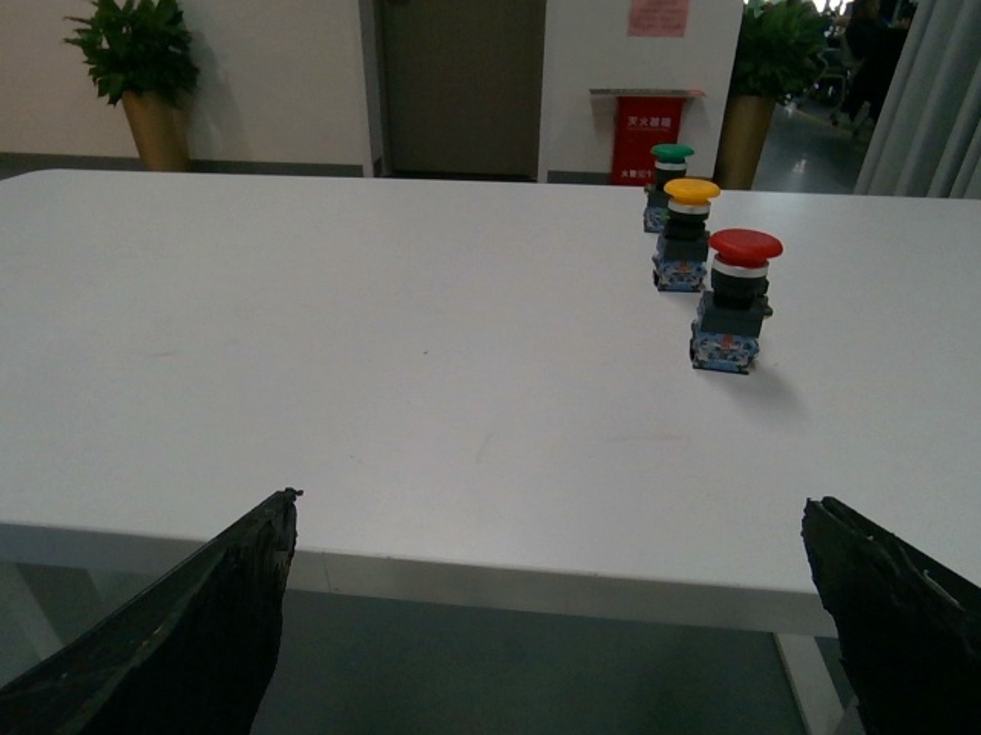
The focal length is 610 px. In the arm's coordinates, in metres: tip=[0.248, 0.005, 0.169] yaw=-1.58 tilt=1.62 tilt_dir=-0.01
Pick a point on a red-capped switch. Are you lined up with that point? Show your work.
Red-capped switch: pixel (734, 302)
Spot straight below the gripper: below the picture
Error right in the picture ~ 0.121 m
Error up in the picture ~ 0.234 m
Picture right, in the arm's axes = (cos(yaw), sin(yaw)) = (cos(-1.58), sin(-1.58)) = (-0.009, -1.000)
Picture up, in the arm's axes = (-sin(yaw), cos(yaw)) = (1.000, -0.009)
Move = error right * picture right + error up * picture up = 0.121 * (-0.009, -1.000) + 0.234 * (1.000, -0.009) = (0.233, -0.123) m
Target = tip + move = (0.248, 0.005) + (0.233, -0.123) = (0.481, -0.118) m
Length of the move = sqrt(0.233**2 + (-0.123)**2) = 0.263 m
Lined up (within 0.02 m)? 0.263 >= 0.02, so no
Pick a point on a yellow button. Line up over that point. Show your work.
Yellow button: pixel (687, 233)
Spot straight below the gripper: below the picture
Error right in the picture ~ 0.129 m
Error up in the picture ~ 0.355 m
Picture right, in the arm's axes = (cos(yaw), sin(yaw)) = (cos(-1.58), sin(-1.58)) = (-0.009, -1.000)
Picture up, in the arm's axes = (-sin(yaw), cos(yaw)) = (1.000, -0.009)
Move = error right * picture right + error up * picture up = 0.129 * (-0.009, -1.000) + 0.355 * (1.000, -0.009) = (0.354, -0.132) m
Target = tip + move = (0.248, 0.005) + (0.354, -0.132) = (0.602, -0.127) m
Length of the move = sqrt(0.354**2 + (-0.132)**2) = 0.378 m
Already lined up (within 0.02 m)? 0.378 >= 0.02, so no
